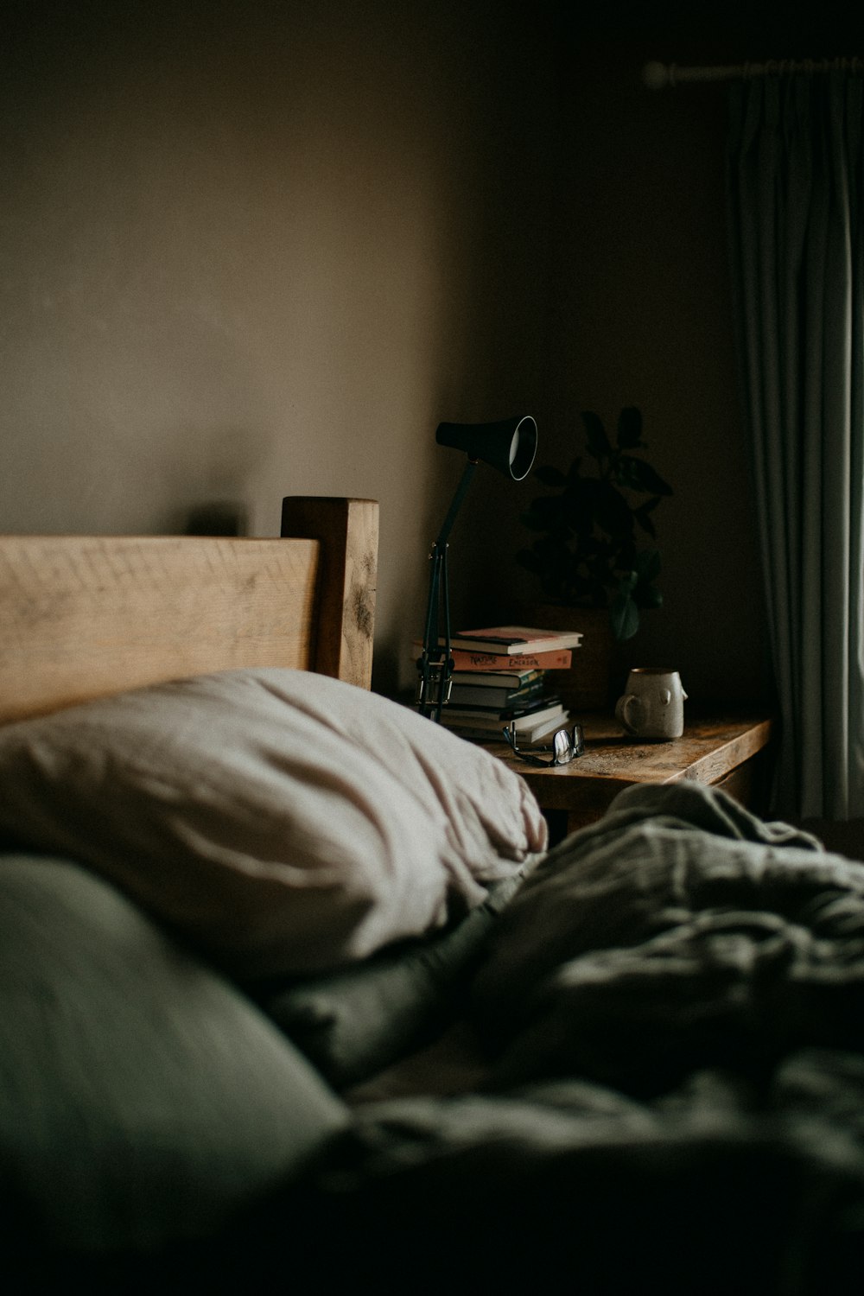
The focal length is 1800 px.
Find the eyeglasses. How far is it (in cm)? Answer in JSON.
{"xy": [557, 748], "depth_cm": 277.5}
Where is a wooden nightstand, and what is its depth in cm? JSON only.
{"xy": [638, 764], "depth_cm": 282.8}
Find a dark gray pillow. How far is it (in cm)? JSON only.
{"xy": [384, 998], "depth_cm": 189.3}
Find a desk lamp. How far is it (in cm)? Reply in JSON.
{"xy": [508, 461], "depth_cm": 290.7}
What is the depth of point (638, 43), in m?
3.741
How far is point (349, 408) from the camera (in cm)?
297.1
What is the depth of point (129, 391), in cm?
241.7
